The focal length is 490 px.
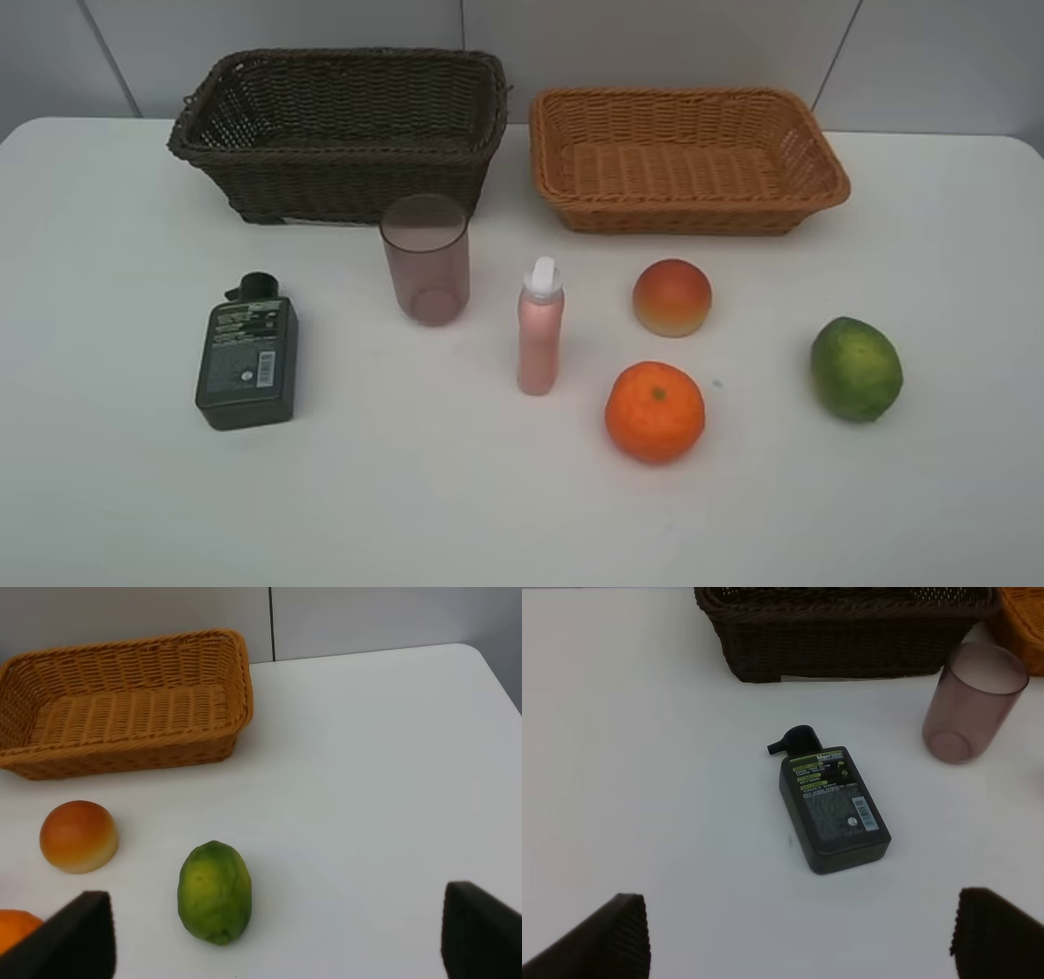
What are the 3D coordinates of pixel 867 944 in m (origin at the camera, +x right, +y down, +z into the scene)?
(0.060, 0.118, 0.368)

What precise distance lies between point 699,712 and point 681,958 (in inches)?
9.80

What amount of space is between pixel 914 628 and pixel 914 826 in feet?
0.64

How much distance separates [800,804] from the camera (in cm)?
39.6

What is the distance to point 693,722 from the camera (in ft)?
1.62

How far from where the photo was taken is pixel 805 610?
0.45 meters

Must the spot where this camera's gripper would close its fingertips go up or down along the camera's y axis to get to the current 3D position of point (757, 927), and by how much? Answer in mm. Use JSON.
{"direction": "down", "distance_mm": 76}

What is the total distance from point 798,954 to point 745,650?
291 mm

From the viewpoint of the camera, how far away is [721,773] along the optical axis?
45.8 centimetres

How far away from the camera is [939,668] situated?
1.775 ft

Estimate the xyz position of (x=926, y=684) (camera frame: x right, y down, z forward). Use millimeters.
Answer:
(155, -111, 553)

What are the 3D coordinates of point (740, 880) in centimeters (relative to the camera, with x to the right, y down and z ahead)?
(-3.7, 7.6, 39.3)

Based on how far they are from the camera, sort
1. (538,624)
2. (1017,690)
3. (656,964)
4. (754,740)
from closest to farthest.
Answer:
1. (656,964)
2. (1017,690)
3. (754,740)
4. (538,624)

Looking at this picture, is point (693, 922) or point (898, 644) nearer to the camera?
point (693, 922)

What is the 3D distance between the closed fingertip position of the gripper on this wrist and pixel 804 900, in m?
0.27

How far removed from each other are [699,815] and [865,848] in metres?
0.15

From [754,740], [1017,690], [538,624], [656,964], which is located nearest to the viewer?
[656,964]

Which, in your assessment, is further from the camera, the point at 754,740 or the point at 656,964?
the point at 754,740

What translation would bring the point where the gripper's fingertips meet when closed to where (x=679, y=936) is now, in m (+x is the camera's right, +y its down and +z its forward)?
(-0.082, 0.080, 0.239)

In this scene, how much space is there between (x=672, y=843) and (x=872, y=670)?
281 millimetres

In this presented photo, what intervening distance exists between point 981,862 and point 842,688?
9.19 inches

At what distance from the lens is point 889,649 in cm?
50.6

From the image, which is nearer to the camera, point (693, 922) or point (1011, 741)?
point (693, 922)

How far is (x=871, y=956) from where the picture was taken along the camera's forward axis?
0.36 m

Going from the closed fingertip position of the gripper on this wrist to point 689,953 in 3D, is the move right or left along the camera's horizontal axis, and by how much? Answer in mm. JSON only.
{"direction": "left", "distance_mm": 73}

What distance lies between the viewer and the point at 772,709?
0.51 m

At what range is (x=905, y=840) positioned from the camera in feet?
1.40
